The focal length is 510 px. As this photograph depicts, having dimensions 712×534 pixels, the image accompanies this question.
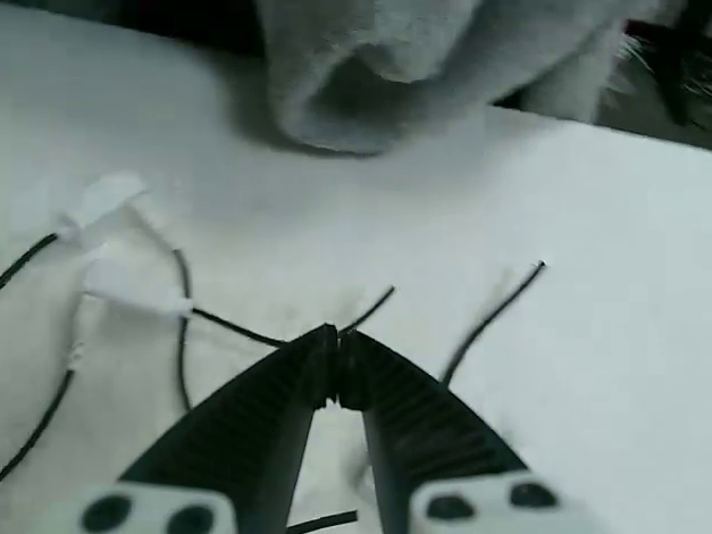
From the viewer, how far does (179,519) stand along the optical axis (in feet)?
0.23

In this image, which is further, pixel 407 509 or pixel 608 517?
pixel 608 517

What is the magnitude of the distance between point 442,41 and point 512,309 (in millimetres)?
162

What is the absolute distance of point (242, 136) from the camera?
370mm

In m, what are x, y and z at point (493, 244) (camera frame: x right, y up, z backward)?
(0.091, 0.015, -0.343)

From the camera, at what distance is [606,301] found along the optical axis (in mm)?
332

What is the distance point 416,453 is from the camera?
3.49 inches

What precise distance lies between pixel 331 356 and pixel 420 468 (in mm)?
48

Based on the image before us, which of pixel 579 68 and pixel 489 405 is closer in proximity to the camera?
pixel 489 405

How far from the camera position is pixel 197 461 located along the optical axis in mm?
87

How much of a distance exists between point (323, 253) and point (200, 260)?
0.246ft

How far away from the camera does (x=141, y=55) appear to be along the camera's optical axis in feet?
1.35

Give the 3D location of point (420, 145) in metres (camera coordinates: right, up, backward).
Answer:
(0.048, 0.090, -0.383)

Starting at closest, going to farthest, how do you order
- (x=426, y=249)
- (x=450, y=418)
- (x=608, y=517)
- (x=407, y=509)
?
(x=407, y=509) < (x=450, y=418) < (x=608, y=517) < (x=426, y=249)

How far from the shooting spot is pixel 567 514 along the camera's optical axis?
0.07 meters

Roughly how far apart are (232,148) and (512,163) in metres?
0.20

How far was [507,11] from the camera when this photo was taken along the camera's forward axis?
270 millimetres

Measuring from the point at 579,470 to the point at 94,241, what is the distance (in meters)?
0.30

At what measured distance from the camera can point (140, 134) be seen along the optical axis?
1.195 ft

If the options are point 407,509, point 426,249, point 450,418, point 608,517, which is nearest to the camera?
point 407,509

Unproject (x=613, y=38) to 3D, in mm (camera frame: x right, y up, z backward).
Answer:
(167, 148, -334)

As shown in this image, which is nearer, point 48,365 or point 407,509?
point 407,509

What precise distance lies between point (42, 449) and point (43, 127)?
22.7cm
